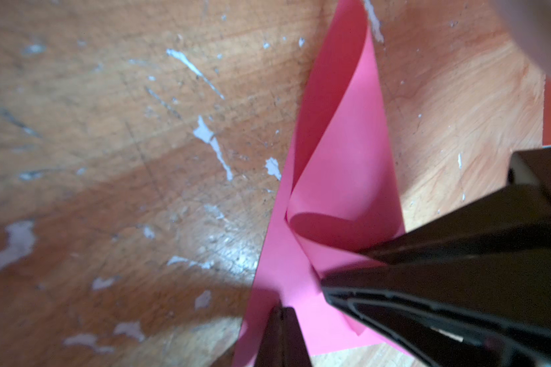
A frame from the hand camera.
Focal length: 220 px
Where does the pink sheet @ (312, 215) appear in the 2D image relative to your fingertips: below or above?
above
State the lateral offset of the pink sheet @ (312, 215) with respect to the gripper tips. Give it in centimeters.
right: 1.5 centimeters
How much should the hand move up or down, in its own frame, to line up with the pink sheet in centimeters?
up: 3.4 centimeters
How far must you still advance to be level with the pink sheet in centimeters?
2.3 centimeters
